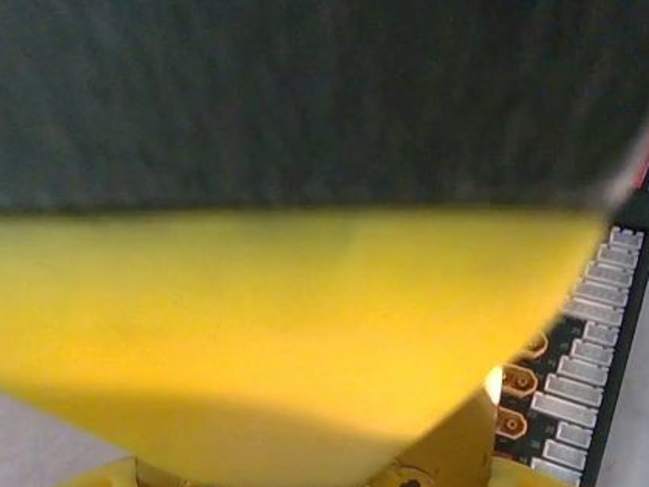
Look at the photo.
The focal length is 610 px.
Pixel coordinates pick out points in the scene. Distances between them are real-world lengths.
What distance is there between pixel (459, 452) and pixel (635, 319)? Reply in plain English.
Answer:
About 15.7 cm, straight-line.
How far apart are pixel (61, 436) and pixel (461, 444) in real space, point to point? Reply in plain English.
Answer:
I get 23.0 cm.
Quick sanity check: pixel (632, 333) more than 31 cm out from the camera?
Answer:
No.
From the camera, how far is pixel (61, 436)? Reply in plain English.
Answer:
Its depth is about 25.4 cm.
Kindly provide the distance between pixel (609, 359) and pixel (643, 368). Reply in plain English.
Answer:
The distance is about 2.2 cm.
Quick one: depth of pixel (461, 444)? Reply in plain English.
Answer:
The depth is 7.3 cm.
